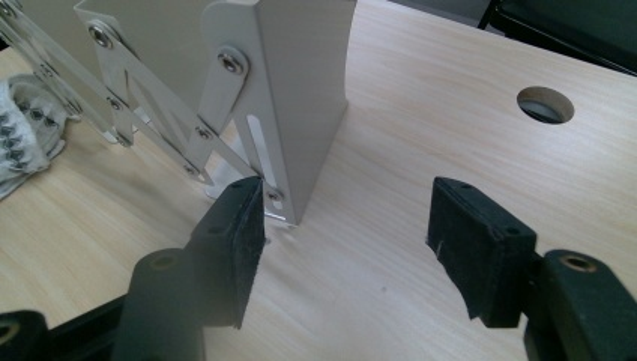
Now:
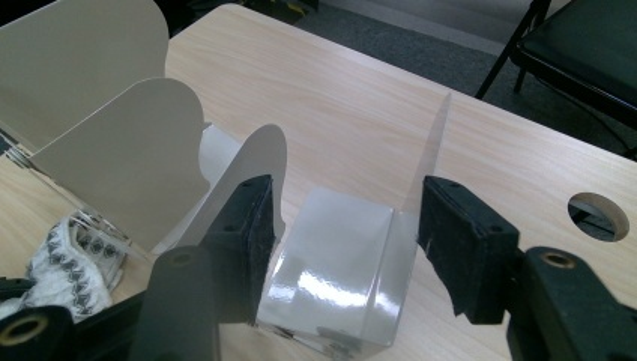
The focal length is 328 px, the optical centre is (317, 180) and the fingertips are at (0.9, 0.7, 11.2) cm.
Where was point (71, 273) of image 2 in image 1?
[1, 128]
